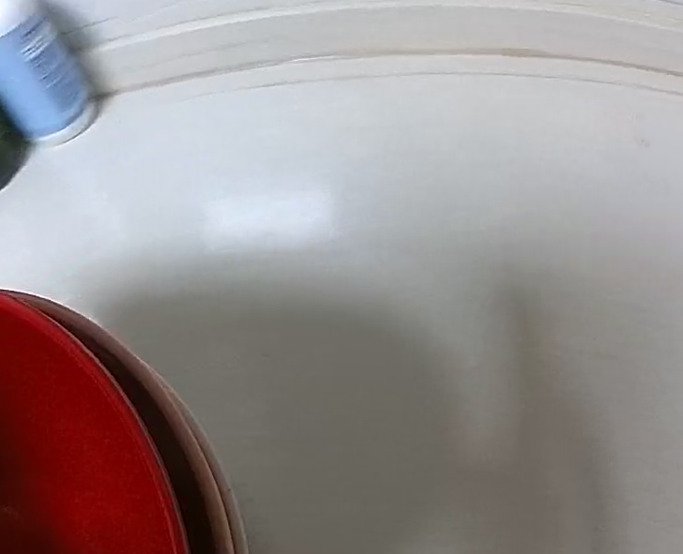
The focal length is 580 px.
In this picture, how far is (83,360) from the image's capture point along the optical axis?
0.300 feet

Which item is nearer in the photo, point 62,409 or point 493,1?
point 62,409

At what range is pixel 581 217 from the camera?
1.034 feet

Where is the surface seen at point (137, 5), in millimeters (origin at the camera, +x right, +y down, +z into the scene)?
(-134, -215, 386)

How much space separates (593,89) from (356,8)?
17.6cm

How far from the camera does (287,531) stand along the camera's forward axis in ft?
0.729

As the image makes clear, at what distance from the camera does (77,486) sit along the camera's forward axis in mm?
127

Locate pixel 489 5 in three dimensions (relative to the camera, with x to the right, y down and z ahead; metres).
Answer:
(0.117, -0.203, 0.385)

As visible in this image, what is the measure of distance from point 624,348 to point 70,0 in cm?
42.3

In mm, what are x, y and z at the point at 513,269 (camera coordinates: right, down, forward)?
(90, -8, 295)

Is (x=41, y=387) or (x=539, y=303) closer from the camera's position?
(x=41, y=387)

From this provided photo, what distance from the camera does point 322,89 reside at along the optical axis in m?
0.400

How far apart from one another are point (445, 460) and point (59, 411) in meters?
0.167

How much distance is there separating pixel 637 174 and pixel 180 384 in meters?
0.306

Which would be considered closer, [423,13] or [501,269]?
[501,269]

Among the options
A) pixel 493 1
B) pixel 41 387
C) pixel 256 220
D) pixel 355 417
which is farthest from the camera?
pixel 493 1

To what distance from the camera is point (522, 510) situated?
222mm

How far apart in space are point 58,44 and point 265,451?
31.8cm

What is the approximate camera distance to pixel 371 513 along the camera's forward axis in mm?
225

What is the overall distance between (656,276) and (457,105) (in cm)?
16.7

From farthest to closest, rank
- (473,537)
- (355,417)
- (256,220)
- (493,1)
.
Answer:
(493,1) > (256,220) > (355,417) > (473,537)

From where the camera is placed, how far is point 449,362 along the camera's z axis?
26.6 centimetres

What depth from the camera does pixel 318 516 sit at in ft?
0.739
